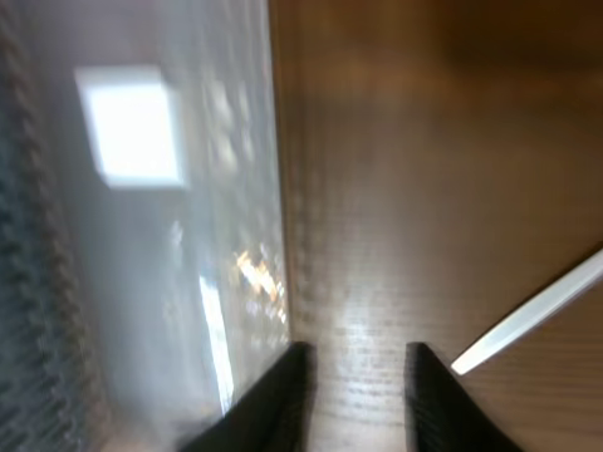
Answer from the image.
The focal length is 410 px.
- Which direction in the picture, left or right, would the handle at column 558, row 294 travel if it were pushed directly toward the gripper?
A) right
B) left
- B
- From the wrist camera's view, which side of the handle at column 558, row 294 faces toward the gripper: left or right?
A) left
B) right
- A
